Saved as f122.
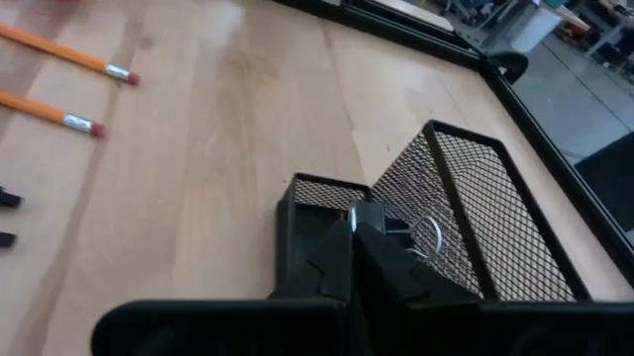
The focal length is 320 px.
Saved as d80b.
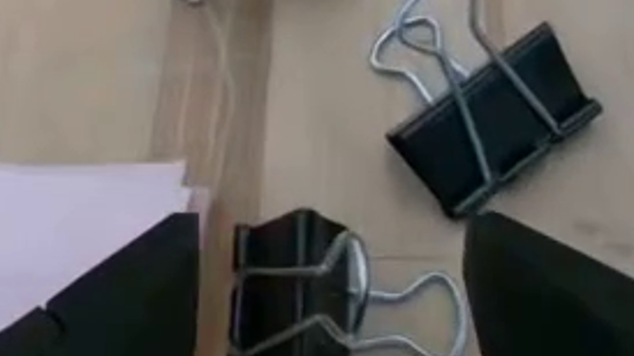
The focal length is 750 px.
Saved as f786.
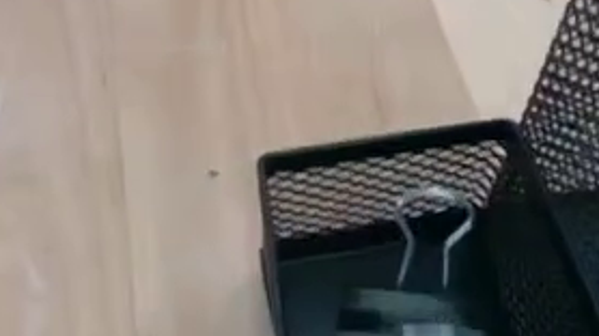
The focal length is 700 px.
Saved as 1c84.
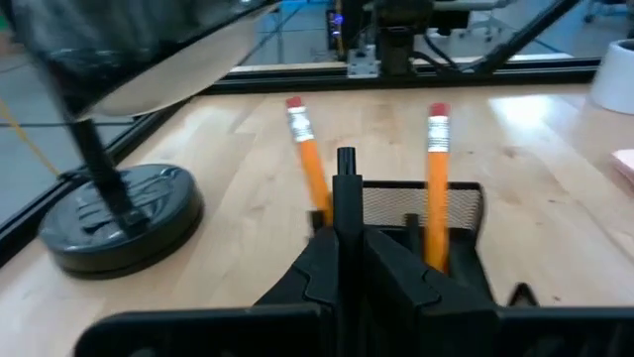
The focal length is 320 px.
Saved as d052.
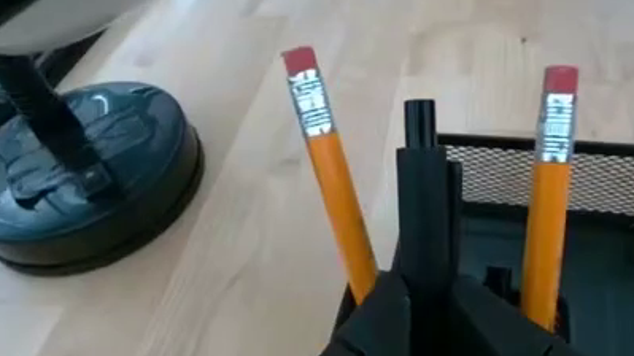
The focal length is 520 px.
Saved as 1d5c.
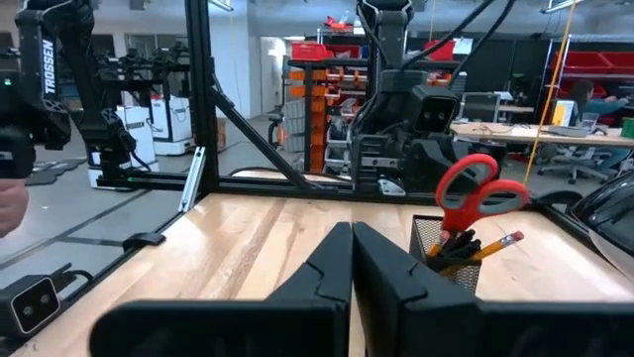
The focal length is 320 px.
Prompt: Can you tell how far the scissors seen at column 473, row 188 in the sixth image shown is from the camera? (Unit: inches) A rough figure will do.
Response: 11

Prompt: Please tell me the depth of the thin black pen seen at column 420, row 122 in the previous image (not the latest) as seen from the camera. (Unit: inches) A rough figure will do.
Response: 4

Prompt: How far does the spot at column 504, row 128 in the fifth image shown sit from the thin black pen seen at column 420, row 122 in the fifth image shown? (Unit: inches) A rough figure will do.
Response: 8

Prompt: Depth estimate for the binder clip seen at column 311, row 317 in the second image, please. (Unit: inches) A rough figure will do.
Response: 5

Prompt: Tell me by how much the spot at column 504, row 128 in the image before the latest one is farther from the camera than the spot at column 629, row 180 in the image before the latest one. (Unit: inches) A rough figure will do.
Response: 3

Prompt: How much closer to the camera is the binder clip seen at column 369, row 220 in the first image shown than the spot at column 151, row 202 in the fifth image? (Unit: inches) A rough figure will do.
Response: 7

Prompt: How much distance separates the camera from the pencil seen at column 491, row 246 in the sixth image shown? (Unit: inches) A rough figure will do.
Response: 11

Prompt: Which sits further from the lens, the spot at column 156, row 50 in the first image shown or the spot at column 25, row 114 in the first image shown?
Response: spot at column 156, row 50 in the first image shown

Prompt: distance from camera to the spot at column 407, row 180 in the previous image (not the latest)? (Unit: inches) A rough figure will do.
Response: 4

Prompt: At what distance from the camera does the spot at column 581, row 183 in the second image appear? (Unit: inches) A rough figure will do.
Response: 5

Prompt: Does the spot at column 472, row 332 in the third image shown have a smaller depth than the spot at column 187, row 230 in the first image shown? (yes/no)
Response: Yes.

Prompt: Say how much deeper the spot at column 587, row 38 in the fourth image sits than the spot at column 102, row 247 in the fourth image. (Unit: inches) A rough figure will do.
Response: 114

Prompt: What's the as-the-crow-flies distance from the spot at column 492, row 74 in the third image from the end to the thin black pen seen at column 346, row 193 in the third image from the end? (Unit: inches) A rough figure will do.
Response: 20

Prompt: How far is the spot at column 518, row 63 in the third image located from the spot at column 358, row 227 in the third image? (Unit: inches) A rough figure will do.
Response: 3

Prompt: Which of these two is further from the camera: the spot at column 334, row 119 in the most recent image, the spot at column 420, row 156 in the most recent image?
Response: spot at column 334, row 119 in the most recent image

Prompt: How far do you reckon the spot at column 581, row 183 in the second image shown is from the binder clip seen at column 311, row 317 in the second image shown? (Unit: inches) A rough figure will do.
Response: 2

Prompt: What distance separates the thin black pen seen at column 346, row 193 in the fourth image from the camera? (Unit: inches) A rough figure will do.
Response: 4

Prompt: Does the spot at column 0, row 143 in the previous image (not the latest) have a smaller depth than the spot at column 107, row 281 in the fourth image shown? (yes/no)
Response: No.

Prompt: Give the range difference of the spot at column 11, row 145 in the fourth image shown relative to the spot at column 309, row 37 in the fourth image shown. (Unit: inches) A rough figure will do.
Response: -51

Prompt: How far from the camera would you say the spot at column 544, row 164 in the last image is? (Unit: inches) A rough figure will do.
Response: 141

